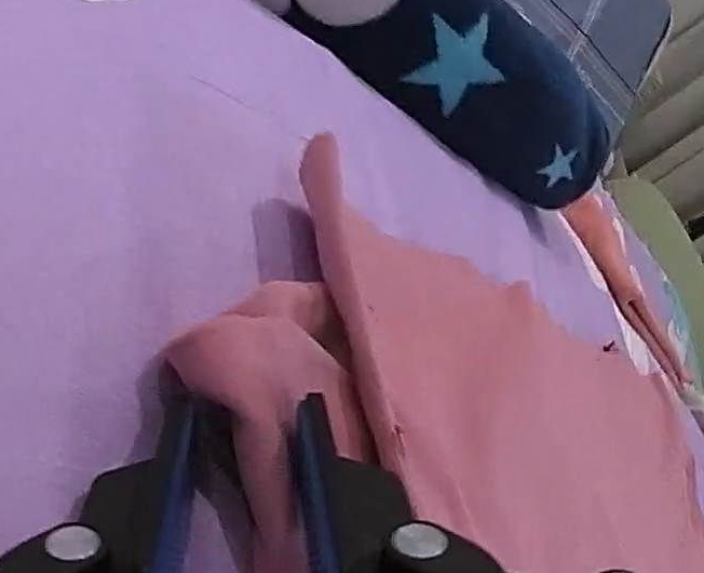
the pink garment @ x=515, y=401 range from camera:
235 millimeters
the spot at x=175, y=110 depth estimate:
170 millimeters
